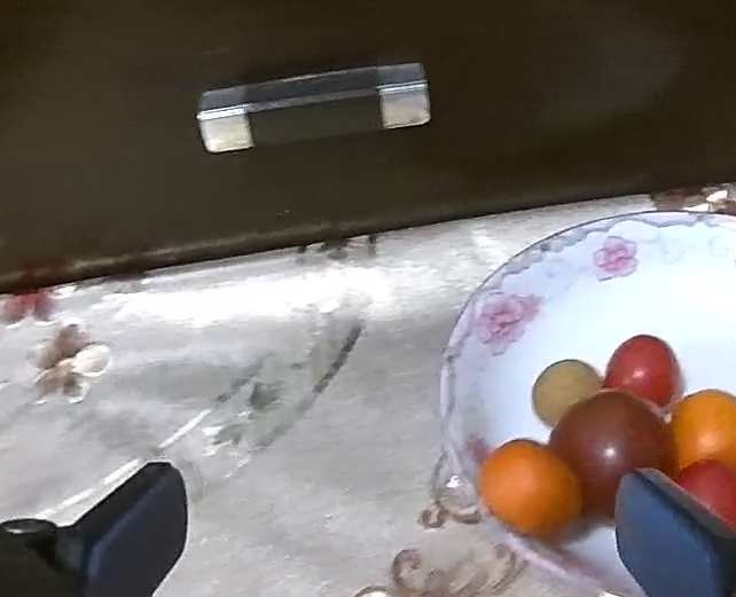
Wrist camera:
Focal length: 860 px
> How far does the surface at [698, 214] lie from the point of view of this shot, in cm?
33
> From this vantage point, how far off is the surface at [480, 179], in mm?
371
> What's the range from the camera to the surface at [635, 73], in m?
0.34
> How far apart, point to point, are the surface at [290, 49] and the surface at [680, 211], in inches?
7
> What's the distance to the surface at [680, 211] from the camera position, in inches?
13
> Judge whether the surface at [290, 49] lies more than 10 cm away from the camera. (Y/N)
Y
